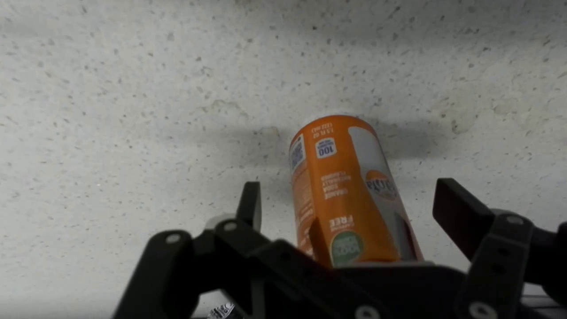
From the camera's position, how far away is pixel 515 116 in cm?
20.2

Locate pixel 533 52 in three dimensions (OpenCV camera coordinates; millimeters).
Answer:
(131, -55, 171)

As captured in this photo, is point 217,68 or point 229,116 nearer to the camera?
point 217,68

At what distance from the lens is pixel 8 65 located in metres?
0.159

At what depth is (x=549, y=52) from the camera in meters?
0.172

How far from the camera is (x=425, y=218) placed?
0.281 meters

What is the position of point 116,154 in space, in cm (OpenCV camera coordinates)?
(-10.8, -0.1, 20.6)

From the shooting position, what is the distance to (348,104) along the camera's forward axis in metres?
0.189

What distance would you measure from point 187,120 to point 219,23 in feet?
0.206

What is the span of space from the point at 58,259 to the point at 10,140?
15.0 centimetres

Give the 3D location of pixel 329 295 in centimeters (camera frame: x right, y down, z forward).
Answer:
(1.0, 3.2, 7.4)

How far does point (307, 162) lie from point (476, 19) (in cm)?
10.8

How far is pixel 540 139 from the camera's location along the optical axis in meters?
0.219

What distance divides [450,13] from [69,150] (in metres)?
0.228

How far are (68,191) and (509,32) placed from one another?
28.7 centimetres

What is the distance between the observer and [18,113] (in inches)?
7.06

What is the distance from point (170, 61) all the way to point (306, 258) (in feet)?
0.407

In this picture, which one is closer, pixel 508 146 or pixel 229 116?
pixel 229 116

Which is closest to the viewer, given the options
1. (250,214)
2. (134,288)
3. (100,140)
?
(134,288)

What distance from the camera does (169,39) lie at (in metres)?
0.155

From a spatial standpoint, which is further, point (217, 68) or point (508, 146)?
point (508, 146)

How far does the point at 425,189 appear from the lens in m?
0.252

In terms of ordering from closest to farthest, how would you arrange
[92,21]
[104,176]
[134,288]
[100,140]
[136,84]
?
[134,288] → [92,21] → [136,84] → [100,140] → [104,176]
